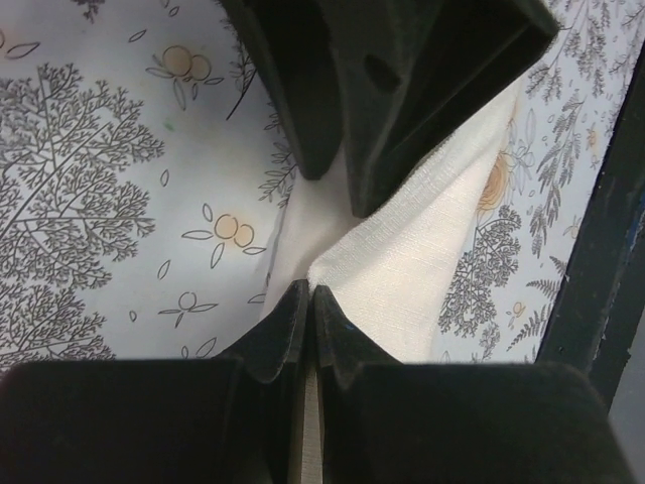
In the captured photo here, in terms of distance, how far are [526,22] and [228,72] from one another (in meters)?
0.098

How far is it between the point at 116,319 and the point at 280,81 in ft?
0.319

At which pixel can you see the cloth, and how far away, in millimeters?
(423, 262), 179 millimeters

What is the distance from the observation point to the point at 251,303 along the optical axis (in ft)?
0.529

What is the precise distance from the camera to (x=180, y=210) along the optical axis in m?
0.143

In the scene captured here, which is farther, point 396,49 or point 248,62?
point 248,62

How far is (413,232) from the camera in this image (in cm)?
17.4

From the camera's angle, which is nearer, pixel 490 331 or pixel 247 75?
pixel 247 75

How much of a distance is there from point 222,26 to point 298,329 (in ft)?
0.372

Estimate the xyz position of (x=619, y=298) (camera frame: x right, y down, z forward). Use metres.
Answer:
(0.242, 0.042, 0.310)

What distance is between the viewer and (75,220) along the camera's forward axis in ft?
0.420

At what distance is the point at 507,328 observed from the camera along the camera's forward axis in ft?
0.804

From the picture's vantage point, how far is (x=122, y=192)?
134mm

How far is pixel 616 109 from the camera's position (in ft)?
0.902

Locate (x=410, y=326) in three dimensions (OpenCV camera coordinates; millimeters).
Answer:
(46, 38, 188)

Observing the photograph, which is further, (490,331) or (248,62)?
(490,331)

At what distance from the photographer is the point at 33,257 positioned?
124mm

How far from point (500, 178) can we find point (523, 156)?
0.024 metres
